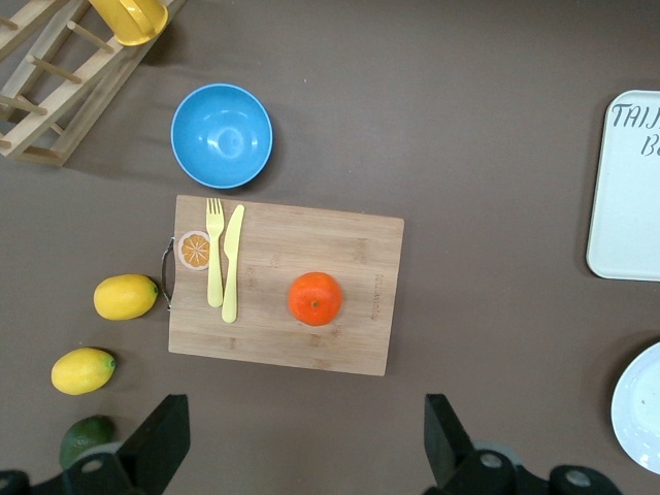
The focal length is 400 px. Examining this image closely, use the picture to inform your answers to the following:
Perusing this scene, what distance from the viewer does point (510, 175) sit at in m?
0.570

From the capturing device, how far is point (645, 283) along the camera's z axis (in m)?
0.583

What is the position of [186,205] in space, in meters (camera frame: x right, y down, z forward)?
(-0.210, -0.066, 0.570)

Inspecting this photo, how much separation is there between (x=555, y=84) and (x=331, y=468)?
65.7 cm

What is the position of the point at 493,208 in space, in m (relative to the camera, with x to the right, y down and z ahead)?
(0.231, -0.062, 0.575)

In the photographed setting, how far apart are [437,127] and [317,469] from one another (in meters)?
0.548

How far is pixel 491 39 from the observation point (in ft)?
1.804

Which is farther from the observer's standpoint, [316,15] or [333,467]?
[333,467]

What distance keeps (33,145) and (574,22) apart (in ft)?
2.568

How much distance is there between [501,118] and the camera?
0.561 metres

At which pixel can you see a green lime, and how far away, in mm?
(84, 436), 570 mm

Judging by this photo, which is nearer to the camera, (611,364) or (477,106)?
(477,106)

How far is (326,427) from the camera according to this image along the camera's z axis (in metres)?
0.613

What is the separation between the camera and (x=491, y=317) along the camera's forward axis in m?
0.592

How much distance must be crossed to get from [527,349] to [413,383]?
0.179 m

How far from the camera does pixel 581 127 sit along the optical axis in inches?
22.08

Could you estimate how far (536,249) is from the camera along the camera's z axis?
1.904ft
